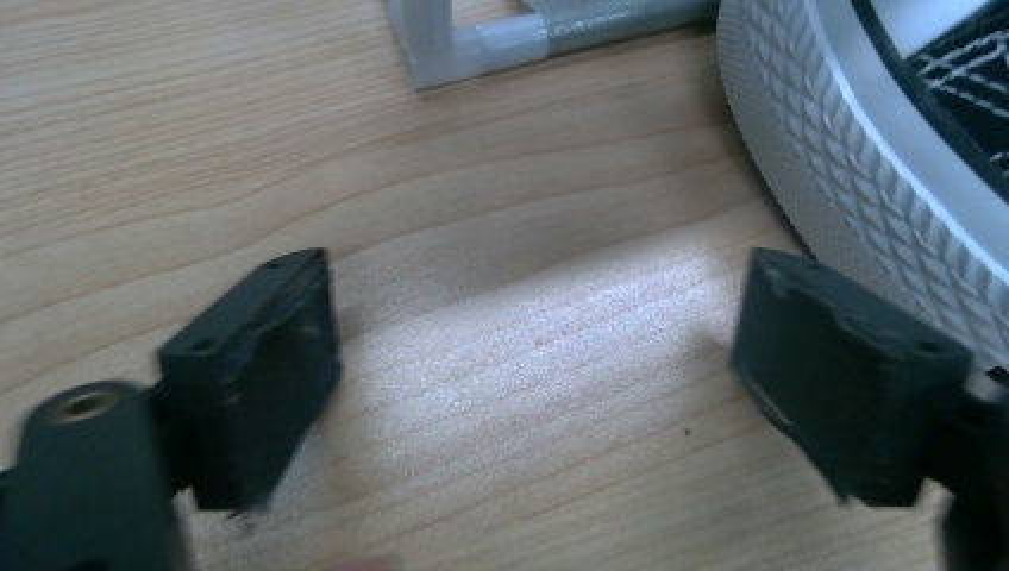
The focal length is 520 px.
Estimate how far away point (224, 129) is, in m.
0.123
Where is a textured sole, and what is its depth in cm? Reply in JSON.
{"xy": [898, 217], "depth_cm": 8.7}
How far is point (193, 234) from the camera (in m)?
0.111
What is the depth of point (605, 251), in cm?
11.2
